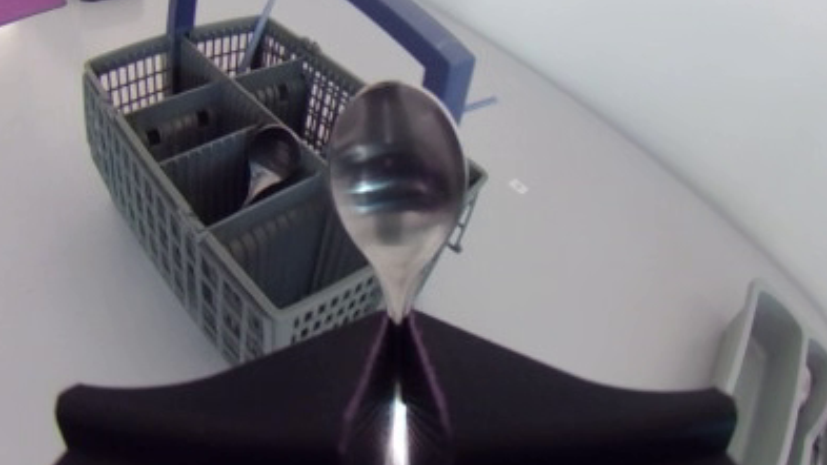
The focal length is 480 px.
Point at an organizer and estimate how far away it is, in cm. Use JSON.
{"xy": [261, 264], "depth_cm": 23.3}
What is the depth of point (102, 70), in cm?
25.5
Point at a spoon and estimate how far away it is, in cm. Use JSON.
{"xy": [396, 158], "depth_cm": 9.7}
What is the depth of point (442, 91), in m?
0.162
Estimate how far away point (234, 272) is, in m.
0.177
